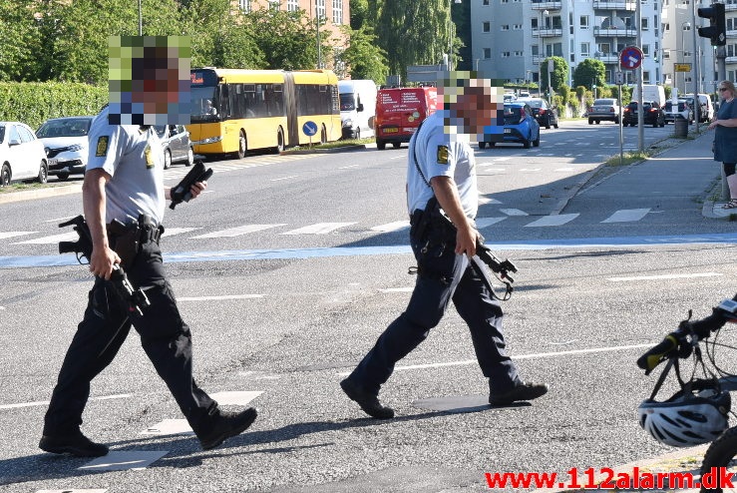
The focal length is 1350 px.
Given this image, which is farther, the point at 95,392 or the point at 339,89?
the point at 339,89

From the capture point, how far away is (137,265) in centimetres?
593

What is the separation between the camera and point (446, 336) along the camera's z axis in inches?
360

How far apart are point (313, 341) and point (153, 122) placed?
3.47 m

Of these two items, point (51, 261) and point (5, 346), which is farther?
point (51, 261)

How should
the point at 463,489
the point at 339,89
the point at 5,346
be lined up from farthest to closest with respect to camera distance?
the point at 339,89 → the point at 5,346 → the point at 463,489

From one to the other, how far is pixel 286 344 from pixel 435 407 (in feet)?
7.73

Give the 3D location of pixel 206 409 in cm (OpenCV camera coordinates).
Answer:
(-72, 73, 600)

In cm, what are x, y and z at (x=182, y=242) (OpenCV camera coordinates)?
(-238, -6, 1720)

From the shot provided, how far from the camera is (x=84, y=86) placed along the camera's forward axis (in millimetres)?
46969

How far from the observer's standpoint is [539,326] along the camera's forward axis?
9461 millimetres

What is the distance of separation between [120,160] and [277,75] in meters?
45.0

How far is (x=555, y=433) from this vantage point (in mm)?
6203

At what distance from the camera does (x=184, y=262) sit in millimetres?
14656

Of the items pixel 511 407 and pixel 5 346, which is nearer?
pixel 511 407

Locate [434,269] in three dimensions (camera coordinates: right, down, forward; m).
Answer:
(0.32, 0.11, 6.55)

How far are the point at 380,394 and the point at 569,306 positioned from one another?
353 centimetres

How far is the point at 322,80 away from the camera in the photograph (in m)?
55.9

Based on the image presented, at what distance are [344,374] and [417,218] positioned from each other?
1574mm

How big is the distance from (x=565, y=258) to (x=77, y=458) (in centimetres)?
875

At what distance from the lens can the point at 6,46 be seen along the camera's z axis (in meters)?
43.2

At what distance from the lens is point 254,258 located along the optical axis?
14.9 meters

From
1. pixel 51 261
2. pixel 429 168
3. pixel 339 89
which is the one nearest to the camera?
pixel 429 168
